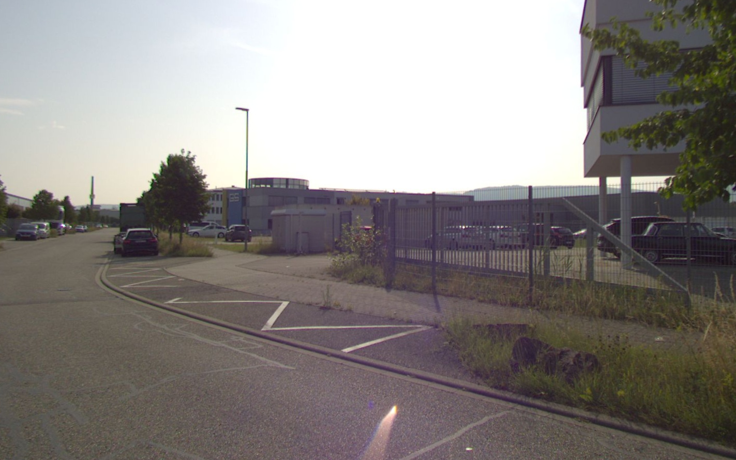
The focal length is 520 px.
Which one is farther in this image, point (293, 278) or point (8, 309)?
point (293, 278)

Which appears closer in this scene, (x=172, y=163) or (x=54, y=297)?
(x=54, y=297)

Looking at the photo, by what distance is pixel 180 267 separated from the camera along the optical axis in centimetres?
2128

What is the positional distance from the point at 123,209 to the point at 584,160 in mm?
47497

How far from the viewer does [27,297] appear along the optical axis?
11.8 m

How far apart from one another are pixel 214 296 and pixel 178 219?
18623 mm

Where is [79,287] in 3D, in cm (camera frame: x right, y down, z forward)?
(-776, 149, 1421)

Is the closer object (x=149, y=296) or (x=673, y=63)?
(x=673, y=63)

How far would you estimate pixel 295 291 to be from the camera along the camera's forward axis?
38.9 ft

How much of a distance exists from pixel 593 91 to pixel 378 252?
1029cm

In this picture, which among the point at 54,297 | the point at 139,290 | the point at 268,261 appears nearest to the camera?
the point at 54,297

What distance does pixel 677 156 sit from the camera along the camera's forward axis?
15.4m

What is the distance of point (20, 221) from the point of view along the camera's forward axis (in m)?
72.4

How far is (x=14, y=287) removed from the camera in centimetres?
1380

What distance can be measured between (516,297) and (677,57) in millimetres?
5681

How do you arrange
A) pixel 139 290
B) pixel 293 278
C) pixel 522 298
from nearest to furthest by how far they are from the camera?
pixel 522 298 → pixel 139 290 → pixel 293 278

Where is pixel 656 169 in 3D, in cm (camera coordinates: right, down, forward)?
(1069, -218, 1873)

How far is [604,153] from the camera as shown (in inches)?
615

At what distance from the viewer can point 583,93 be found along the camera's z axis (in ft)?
73.8

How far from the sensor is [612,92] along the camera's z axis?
1566 centimetres

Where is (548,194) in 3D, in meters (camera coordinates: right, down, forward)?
(3.21, -0.61, 9.03)

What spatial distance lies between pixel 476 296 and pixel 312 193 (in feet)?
231

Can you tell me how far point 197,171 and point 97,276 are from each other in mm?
12721
